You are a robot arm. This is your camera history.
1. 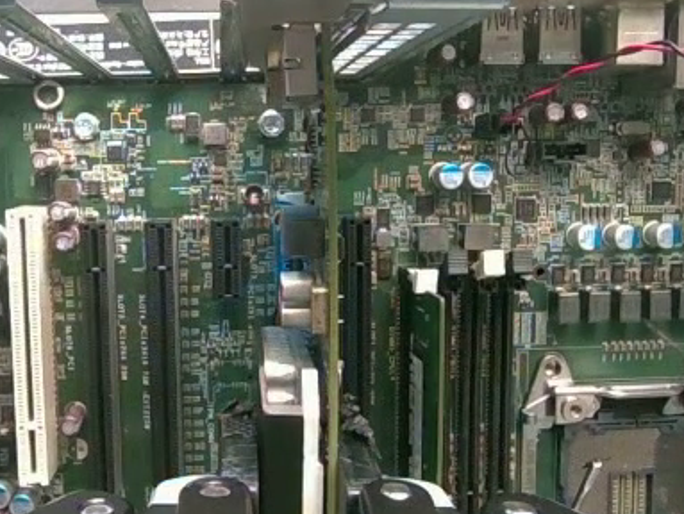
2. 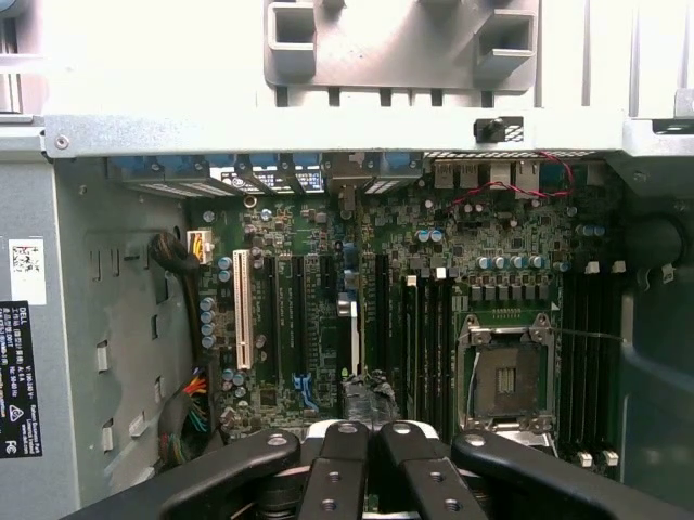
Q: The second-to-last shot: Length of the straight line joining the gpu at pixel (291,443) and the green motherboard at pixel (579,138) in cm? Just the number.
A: 15.9
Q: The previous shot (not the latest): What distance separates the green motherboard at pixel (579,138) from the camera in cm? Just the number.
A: 24.0
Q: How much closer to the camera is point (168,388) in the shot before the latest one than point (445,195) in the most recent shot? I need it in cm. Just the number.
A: 9.0
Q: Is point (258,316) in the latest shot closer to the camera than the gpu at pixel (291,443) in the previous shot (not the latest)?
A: No
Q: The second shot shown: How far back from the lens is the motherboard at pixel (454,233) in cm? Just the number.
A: 32.2
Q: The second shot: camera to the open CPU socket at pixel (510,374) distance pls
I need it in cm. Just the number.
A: 33.1
